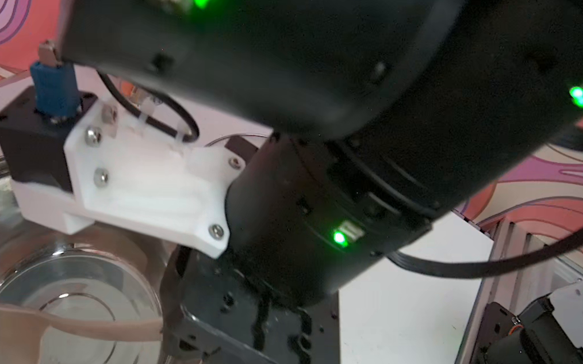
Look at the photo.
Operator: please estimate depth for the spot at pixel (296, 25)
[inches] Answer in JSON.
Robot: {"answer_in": 2.8}
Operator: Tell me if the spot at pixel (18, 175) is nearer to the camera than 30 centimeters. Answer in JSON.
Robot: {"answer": true}
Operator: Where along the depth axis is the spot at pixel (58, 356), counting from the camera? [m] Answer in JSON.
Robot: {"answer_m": 0.319}
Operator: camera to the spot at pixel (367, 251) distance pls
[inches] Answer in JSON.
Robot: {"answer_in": 5.2}
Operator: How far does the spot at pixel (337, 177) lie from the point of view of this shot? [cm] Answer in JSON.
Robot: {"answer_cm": 12.2}
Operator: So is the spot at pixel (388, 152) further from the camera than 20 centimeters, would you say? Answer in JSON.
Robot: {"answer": false}
